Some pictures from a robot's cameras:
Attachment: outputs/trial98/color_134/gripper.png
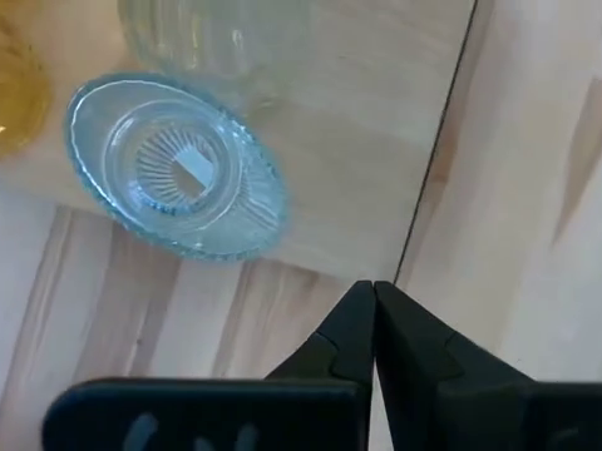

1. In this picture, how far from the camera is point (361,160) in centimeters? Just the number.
19.4
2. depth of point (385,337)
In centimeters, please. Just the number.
8.3
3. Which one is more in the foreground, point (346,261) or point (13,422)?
point (346,261)
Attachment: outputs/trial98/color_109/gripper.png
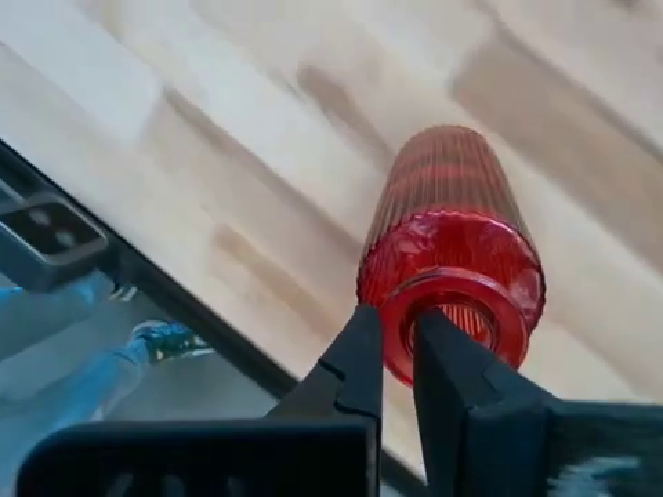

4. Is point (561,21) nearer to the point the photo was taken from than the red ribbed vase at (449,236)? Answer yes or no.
no
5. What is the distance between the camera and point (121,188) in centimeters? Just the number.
27.3
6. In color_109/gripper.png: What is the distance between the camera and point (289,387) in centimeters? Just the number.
28.5
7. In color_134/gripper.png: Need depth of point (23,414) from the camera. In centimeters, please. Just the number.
22.8
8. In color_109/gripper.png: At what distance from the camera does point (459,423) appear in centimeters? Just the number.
6.1
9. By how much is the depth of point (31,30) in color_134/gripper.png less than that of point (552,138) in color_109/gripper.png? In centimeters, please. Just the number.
4.5
